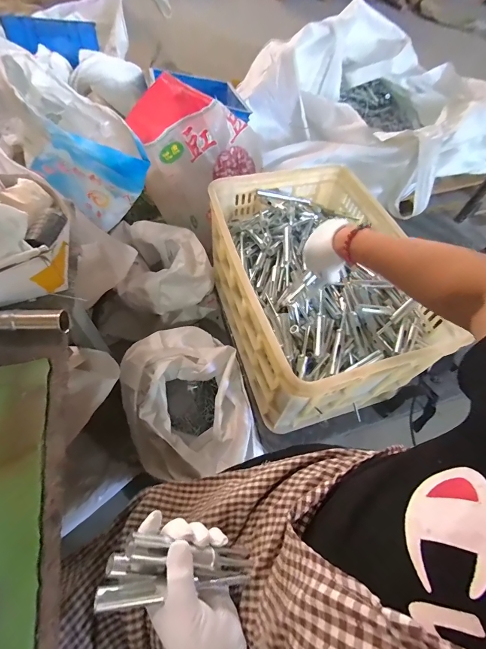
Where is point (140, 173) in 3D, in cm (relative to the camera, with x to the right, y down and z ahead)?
(-22.6, -33.0, 69.2)

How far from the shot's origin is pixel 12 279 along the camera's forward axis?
14.98 inches

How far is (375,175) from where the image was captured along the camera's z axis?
1081 mm

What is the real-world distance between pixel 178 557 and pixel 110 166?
0.701 meters

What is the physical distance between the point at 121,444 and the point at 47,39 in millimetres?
1312

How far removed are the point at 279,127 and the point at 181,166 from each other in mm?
467

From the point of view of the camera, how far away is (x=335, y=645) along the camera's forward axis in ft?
0.560

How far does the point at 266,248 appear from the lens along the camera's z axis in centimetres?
70.4

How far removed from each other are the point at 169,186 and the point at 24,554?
0.909 meters

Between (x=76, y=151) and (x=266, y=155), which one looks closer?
(x=76, y=151)

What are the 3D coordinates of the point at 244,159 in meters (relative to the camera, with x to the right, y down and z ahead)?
(0.004, -0.467, 0.895)

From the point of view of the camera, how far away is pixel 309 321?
0.626 metres

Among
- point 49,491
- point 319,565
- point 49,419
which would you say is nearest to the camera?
point 319,565

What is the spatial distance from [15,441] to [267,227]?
0.602 metres

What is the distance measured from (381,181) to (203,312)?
30.28 inches

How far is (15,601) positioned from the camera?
265 mm

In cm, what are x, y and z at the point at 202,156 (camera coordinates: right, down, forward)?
(-11.1, -46.2, 86.8)

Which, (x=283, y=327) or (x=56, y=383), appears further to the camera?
(x=283, y=327)

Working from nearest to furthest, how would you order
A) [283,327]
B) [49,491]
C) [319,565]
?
1. [319,565]
2. [49,491]
3. [283,327]

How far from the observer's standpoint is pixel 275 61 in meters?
1.079

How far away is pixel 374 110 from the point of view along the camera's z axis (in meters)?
1.569

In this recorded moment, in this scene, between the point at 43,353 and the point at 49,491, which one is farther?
the point at 43,353

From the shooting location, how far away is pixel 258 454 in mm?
703
